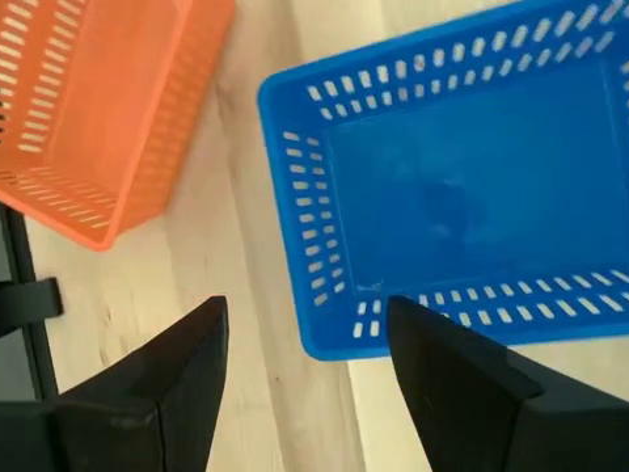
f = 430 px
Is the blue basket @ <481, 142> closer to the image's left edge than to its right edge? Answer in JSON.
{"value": "no"}
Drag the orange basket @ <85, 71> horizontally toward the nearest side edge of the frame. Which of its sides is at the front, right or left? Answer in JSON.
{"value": "left"}
